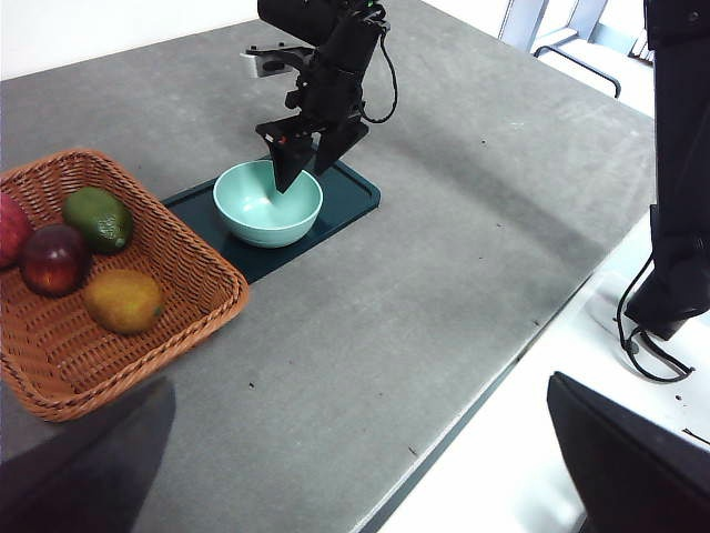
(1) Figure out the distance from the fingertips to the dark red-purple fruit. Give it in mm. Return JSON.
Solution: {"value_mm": 439}
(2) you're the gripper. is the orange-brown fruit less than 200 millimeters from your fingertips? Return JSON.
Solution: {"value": false}
